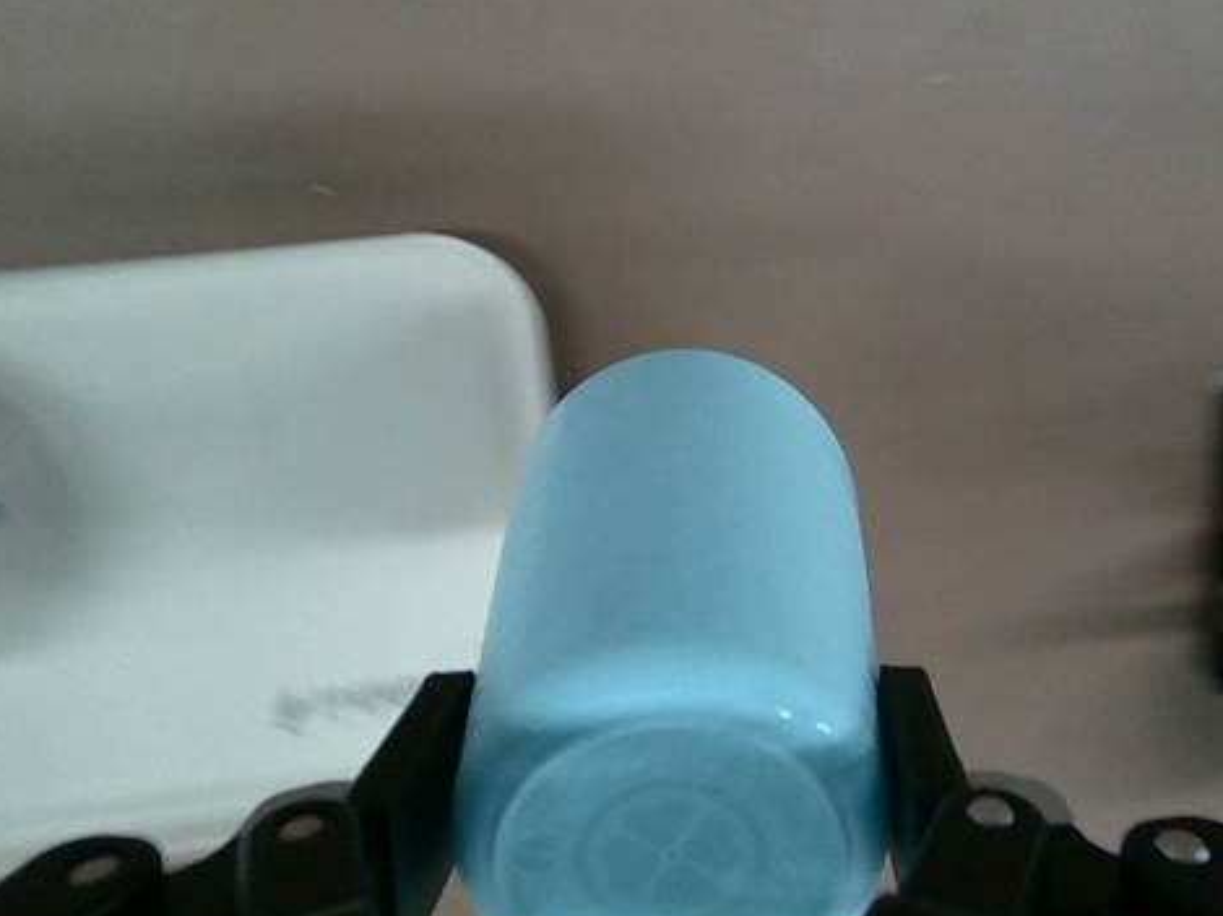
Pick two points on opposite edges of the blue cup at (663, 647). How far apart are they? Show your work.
True size ≈ 5.3 cm
Endpoints: (482, 647), (873, 647)
Apparent size = 873 − 482 = 391 px
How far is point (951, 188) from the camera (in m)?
0.341
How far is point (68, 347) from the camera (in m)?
0.322
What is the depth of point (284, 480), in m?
0.343
